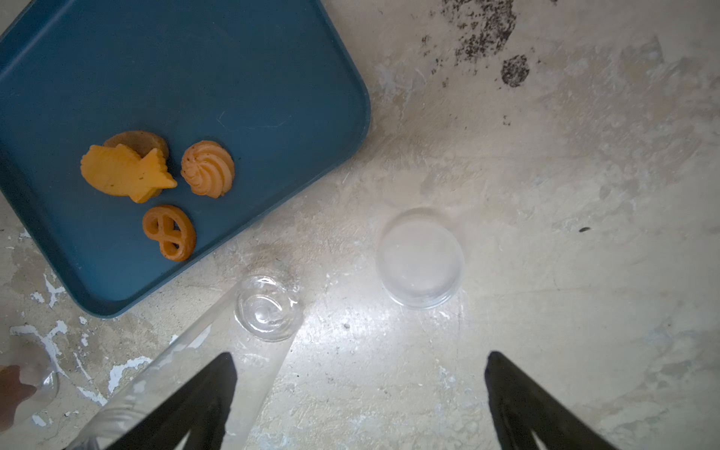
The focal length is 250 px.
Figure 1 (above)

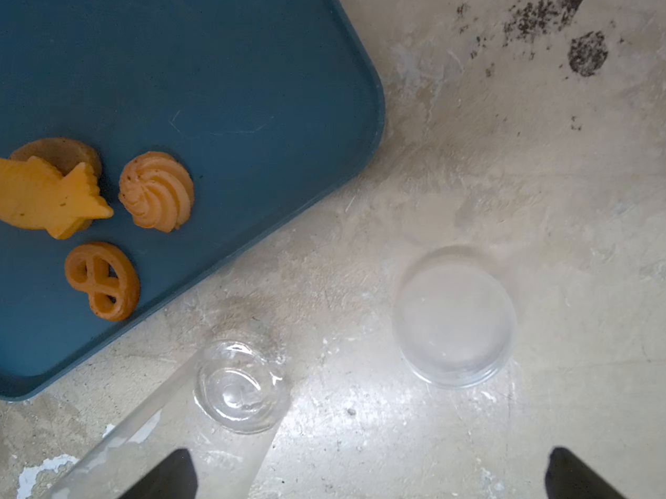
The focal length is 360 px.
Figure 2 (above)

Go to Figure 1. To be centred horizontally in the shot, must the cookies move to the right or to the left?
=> right
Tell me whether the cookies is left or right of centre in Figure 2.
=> left
